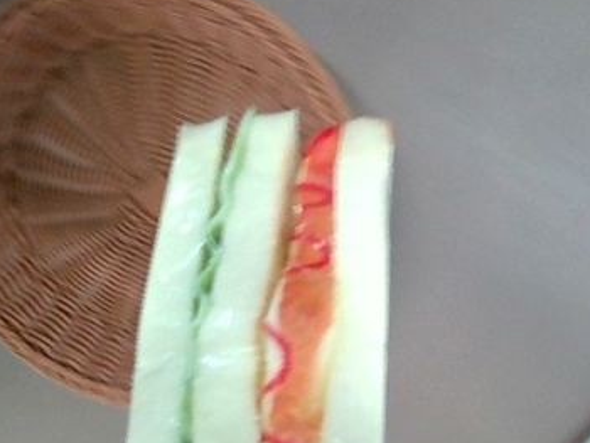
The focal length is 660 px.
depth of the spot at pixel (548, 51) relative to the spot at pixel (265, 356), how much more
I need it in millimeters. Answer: 328
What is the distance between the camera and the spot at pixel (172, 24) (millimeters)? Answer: 438
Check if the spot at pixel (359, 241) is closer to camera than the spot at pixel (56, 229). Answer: Yes.
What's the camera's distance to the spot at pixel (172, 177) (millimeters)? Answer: 145
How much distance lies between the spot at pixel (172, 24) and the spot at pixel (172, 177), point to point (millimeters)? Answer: 319
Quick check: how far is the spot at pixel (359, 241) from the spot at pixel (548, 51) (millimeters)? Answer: 373
